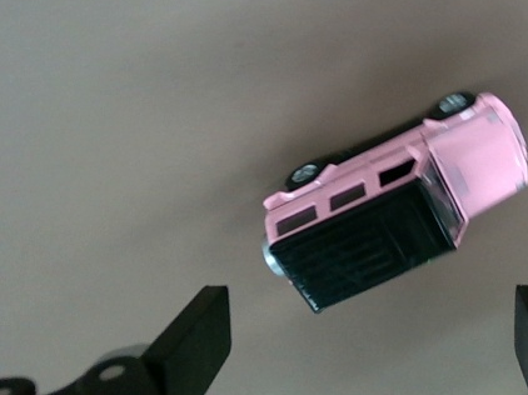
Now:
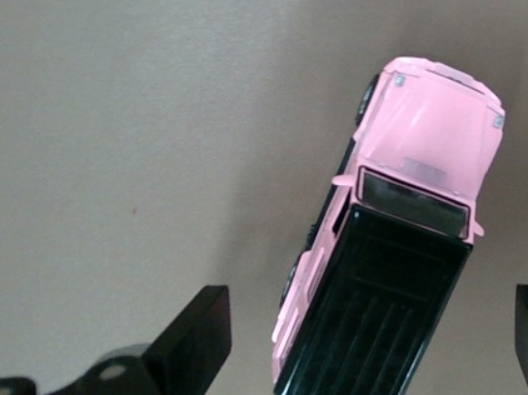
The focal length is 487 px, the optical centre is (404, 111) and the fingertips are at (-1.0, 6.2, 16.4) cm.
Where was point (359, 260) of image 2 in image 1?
[391, 210]
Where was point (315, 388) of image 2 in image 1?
[297, 263]
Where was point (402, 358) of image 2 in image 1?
[363, 283]
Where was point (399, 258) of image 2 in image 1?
[414, 227]
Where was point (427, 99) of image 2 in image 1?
[495, 140]
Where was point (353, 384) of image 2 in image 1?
[322, 276]
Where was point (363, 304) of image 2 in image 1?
[371, 237]
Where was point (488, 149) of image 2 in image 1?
[500, 194]
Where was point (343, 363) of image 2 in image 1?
[328, 260]
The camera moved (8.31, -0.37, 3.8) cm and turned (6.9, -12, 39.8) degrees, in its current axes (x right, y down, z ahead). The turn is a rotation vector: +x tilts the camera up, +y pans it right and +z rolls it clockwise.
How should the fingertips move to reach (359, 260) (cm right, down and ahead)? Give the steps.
Same point in image 1: (391, 210)
Lens distortion: small
Without the rotation = (391, 210) rotated by (-6.9, 12, -39.8) degrees = (579, 221)
Disparity in x = 579 − 359 = 220 px
Pixels from centre = 579 − 404 = 175 px
Depth = (focal length × move right − pixels from centre × move ahead) / disparity = (487 × 8.31 − 175 × 3.8) / 220 = (4046.97 − 665) / 220 = 3381.97 / 220 = 15.4 cm
Right of the camera = (x − centre x) × depth / focal length = (359 − 404) × 15.4 / 487 = -1.4 cm
Down from the camera = (y − centre y) × depth / focal length = (260 − 111) × 15.4 / 487 = 4.7 cm
Offset = (right, down, depth) − fingertips = (-1.4, 4.7, 15.4) − (-1.0, 6.2, 16.4) = (-0.4, -1.5, -1.0) cm
Between the fingers? maybe
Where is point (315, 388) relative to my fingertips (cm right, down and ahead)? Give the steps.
Same point in image 1: (297, 263)
Lens distortion: small
Without the rotation = (297, 263) rotated by (-6.9, 12, -39.8) degrees = (538, 327)
Disparity in x = 538 − 315 = 223 px
Pixels from centre = 538 − 404 = 134 px
Depth = (focal length × move right − pixels from centre × move ahead) / disparity = (487 × 8.31 − 134 × 3.8) / 223 = (4046.97 − 509.2) / 223 = 3537.77 / 223 = 15.9 cm
Right of the camera = (x − centre x) × depth / focal length = (315 − 404) × 15.9 / 487 = -2.9 cm
Down from the camera = (y − centre y) × depth / focal length = (388 − 111) × 15.9 / 487 = 9.0 cm
Offset = (right, down, depth) − fingertips = (-2.9, 9.0, 15.9) − (-1.0, 6.2, 16.4) = (-1.9, 2.8, -0.5) cm
Between the fingers? no
